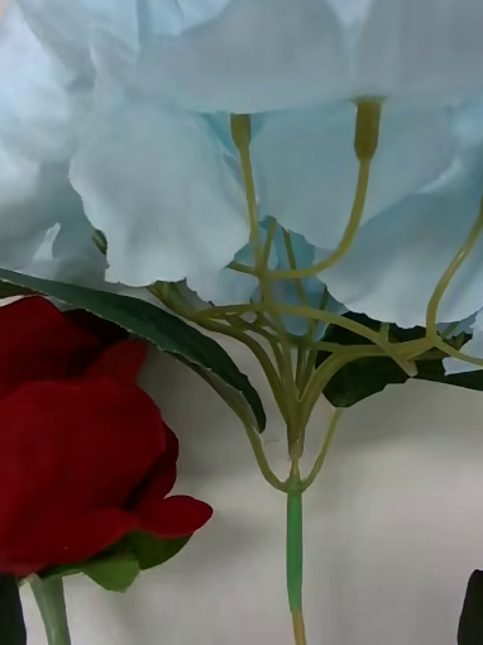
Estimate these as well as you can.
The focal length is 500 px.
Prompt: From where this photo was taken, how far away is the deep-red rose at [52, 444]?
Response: The deep-red rose at [52, 444] appears at a camera distance of 4.0 in.

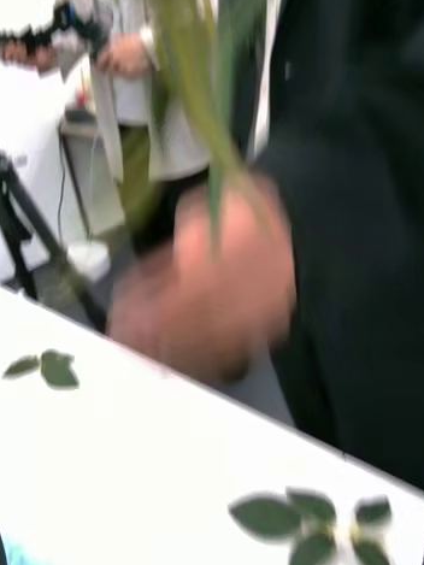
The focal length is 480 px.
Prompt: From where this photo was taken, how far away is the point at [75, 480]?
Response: The point at [75, 480] appears at a camera distance of 20.4 in.

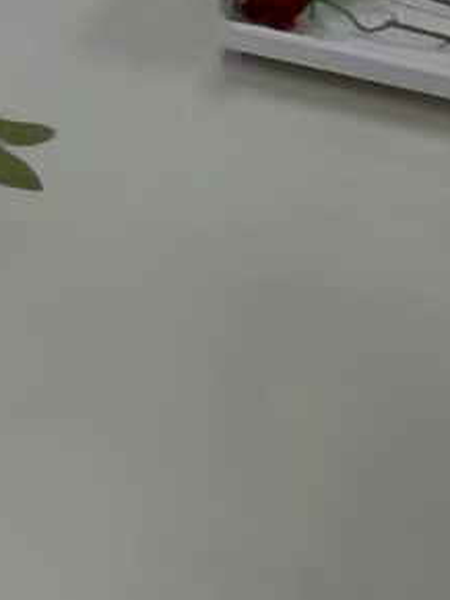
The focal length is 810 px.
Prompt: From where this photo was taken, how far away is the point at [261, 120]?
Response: The point at [261, 120] appears at a camera distance of 27.6 in.

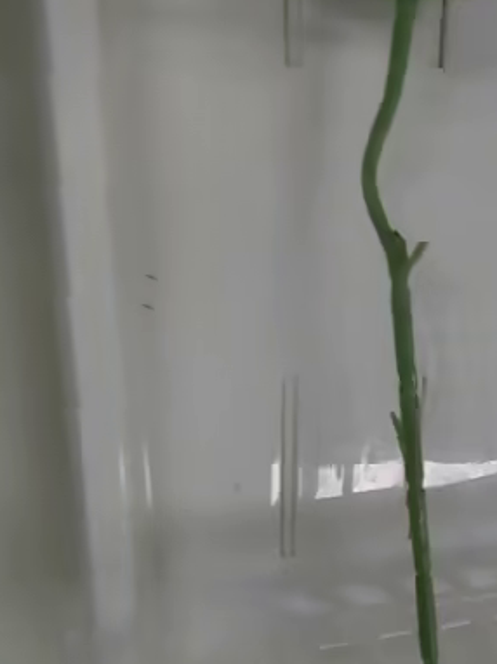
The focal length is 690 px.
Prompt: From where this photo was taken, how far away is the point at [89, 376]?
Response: The point at [89, 376] appears at a camera distance of 9.1 in.

